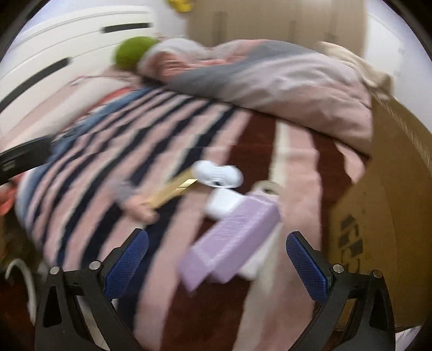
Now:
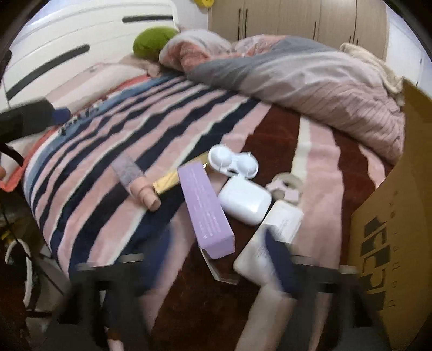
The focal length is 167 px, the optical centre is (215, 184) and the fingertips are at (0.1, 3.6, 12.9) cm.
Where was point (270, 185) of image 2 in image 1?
[251, 192]
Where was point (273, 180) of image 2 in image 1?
[253, 188]
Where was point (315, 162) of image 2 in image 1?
[294, 167]
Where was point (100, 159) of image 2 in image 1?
[92, 178]
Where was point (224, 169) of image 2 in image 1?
[209, 182]
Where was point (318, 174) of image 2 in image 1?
[297, 178]
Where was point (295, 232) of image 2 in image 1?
[276, 231]
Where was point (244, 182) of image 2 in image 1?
[227, 191]
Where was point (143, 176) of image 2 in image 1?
[137, 193]
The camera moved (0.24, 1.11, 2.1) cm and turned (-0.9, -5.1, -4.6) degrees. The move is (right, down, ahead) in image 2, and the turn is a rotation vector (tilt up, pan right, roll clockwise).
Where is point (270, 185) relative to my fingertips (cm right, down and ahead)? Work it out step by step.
Same point in image 1: (251, 192)
Lens distortion: small
Corrected for the turn = (251, 192) rotated by (0.9, 5.1, 4.6) degrees = (266, 193)
Shift in y = 193 - 185 = 8 px, too small to triangulate
Depth: about 17.8 cm
Right of the camera: about 6.2 cm
Down from the camera: about 0.2 cm
From the fingertips = (right, down, depth) - fingertips = (6.2, 0.2, 17.8) - (0.1, 3.6, 12.9) = (6.1, -3.4, 4.9) cm
Between the fingers? no
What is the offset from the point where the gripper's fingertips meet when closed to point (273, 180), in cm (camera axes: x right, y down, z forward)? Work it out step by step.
Same point in image 1: (253, 188)
Lens distortion: small
Corrected for the turn = (253, 188) rotated by (0.9, 5.1, 4.6) degrees = (269, 189)
Shift in y = 189 - 180 = 9 px, too small to triangulate
Depth: about 18.5 cm
Right of the camera: about 6.7 cm
Down from the camera: about -0.4 cm
From the fingertips = (right, down, depth) - fingertips = (6.7, -0.4, 18.5) - (0.1, 3.6, 12.9) = (6.6, -4.0, 5.6) cm
Between the fingers? no
